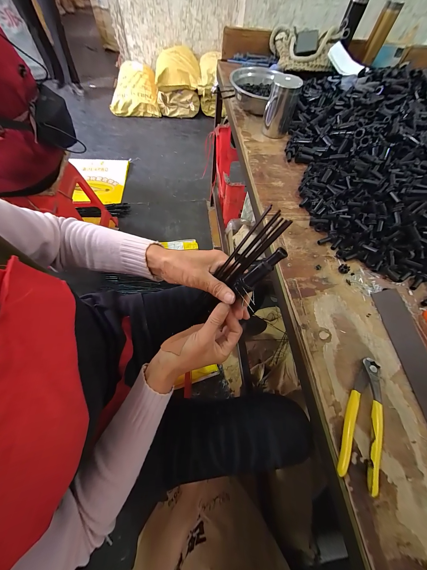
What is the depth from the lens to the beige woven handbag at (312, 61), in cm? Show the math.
Edge pixels: (269, 38), (340, 38)
Actual span across the view ≈ 27.3 cm
Apparent span = 340 - 269 = 71 px
Focal length ≈ 200 px
Distance from the camera = focal length · actual span / apparent span = 200 · 27.3 / 71 = 76.9 cm
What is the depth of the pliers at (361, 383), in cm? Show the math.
Edge pixels: (379, 366), (369, 492)
Actual span across the view ≈ 18.5 cm
Apparent span = √((379 - 369)² + (492 - 366)²) = 126 px
Distance from the camera = focal length · actual span / apparent span = 200 · 18.5 / 126 = 29.4 cm
